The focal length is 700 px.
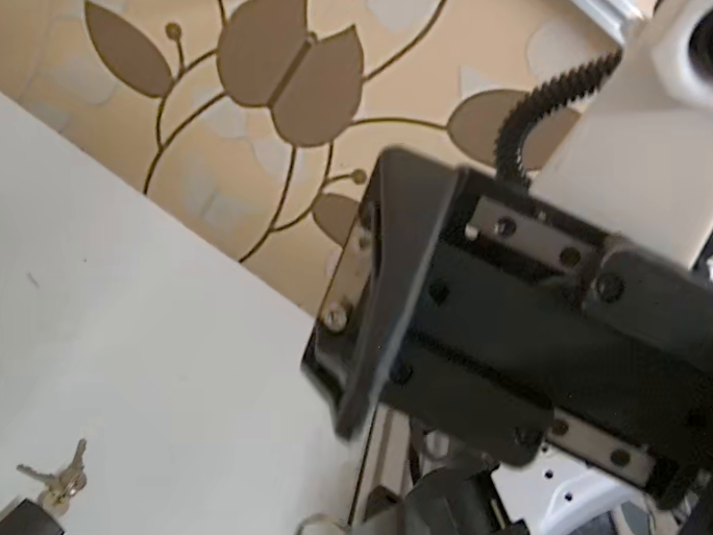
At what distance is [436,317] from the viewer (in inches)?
7.98

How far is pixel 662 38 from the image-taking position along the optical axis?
159 mm

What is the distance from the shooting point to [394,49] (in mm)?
677

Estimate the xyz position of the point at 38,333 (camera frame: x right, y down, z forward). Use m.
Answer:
(-0.237, 0.045, 0.547)

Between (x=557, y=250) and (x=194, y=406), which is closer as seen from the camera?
(x=557, y=250)

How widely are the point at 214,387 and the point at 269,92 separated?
290mm

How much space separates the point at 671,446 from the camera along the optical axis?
0.647 feet

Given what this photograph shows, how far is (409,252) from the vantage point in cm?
15.2

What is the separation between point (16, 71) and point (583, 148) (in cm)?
73.7

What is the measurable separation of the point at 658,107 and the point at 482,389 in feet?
0.279

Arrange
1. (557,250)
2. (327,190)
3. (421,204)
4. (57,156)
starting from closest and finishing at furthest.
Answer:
(421,204), (557,250), (57,156), (327,190)

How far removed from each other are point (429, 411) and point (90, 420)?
15.47 inches

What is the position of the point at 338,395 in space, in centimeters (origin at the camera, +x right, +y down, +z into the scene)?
(-0.4, 2.9, 17.4)

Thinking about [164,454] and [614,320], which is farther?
[164,454]

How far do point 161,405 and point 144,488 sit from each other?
0.235ft

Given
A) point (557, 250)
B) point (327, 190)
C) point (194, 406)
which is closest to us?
point (557, 250)

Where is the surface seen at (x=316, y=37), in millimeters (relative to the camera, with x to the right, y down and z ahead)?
(-37, -215, 688)

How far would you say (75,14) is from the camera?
0.723 meters

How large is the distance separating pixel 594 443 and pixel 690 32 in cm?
10.9

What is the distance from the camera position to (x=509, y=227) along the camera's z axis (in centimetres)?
19.5

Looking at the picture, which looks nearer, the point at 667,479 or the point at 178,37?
the point at 667,479

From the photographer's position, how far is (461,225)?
0.198 m

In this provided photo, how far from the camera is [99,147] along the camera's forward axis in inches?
31.06
